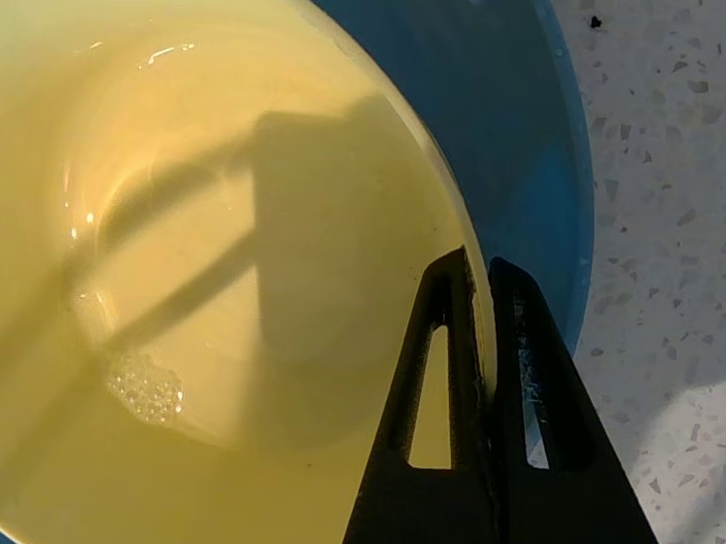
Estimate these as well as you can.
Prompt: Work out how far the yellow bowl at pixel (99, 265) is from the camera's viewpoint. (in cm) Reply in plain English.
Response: Relative to the camera, the yellow bowl at pixel (99, 265) sits at a depth of 18.1 cm.

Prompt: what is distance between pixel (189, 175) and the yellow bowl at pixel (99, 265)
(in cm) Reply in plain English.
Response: A straight line from pixel (189, 175) to the yellow bowl at pixel (99, 265) would be 3.8 cm long.

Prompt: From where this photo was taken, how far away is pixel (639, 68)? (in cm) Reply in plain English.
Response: In camera coordinates, pixel (639, 68) has a depth of 14.4 cm.

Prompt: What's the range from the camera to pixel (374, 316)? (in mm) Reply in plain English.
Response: In this image, the depth of pixel (374, 316) is roughly 168 mm.

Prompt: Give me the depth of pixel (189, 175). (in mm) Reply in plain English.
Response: Measured from the camera, pixel (189, 175) is 169 mm away.

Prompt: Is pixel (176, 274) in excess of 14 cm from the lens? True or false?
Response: true

